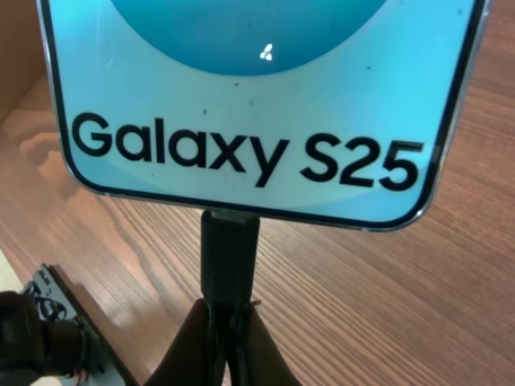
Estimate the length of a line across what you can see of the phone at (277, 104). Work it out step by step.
True span ≈ 7.0 cm
Endpoints: (54, 104), (460, 104)
Span in the image = 460 - 54 = 406 px
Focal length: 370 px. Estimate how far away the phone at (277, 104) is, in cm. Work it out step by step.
Depth = focal length · true span / span in the image = 370 · 7.0 / 406 = 6.4 cm
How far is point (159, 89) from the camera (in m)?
0.064
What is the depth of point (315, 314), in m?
0.382
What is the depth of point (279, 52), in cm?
5.8
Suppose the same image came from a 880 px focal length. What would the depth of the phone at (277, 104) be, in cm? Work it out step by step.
Depth = focal length · true span / span in the image = 880 · 7.0 / 406 = 15.2 cm
